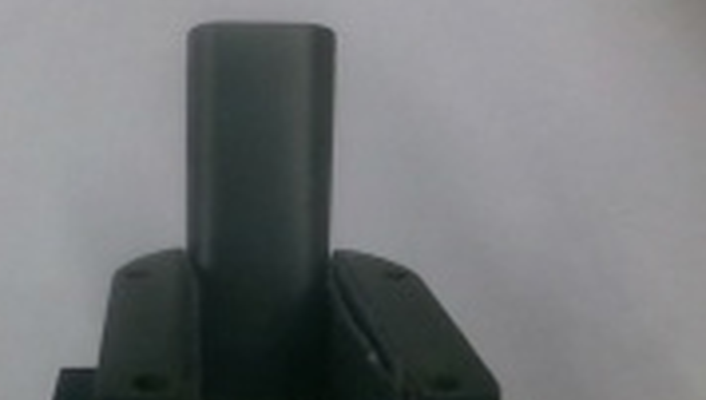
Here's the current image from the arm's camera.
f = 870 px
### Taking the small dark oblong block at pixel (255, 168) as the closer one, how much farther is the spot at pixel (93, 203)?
Approx. 0.089 meters

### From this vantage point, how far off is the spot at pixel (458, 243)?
Approx. 0.185 meters

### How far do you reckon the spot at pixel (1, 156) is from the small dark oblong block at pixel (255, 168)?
Approx. 0.113 meters

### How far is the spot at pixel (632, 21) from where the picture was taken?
Approx. 0.214 meters

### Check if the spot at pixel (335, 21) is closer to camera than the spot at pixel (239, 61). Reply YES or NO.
NO

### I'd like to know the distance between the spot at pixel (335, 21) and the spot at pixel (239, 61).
Approx. 0.119 meters

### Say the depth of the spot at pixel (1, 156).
Approx. 0.182 meters

